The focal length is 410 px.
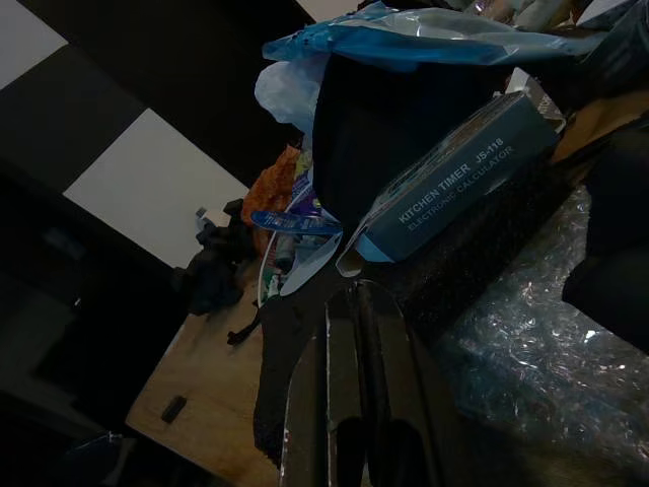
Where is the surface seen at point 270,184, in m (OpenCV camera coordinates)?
(-0.079, -0.078, 0.605)

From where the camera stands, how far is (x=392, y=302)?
9.8cm

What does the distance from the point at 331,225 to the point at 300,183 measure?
150 millimetres

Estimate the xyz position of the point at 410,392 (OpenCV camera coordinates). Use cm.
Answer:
(1.5, 2.7, 7.2)

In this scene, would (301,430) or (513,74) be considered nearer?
(301,430)

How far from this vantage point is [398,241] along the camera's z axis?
6.83 inches

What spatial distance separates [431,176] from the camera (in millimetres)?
163

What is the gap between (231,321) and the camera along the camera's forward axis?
0.60 metres

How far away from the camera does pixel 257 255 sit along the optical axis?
26.26 inches

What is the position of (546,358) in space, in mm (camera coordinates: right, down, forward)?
(70, 39, 131)

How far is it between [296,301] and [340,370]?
0.771 feet

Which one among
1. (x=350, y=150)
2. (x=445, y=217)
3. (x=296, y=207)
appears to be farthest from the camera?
(x=296, y=207)

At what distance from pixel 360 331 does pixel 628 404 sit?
80mm

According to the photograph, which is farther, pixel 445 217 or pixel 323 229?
pixel 323 229

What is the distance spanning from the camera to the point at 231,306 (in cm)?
63.6

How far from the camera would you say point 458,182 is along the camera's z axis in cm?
16.3

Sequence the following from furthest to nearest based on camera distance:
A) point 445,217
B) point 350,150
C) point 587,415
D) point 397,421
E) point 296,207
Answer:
point 296,207
point 350,150
point 445,217
point 587,415
point 397,421

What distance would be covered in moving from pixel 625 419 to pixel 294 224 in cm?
29.8

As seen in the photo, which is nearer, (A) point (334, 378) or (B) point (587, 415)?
(A) point (334, 378)

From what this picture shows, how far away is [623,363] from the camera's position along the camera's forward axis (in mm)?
115

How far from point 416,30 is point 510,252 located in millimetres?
141

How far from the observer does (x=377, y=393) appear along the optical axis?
73 millimetres

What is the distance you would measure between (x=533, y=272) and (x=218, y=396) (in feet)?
1.31
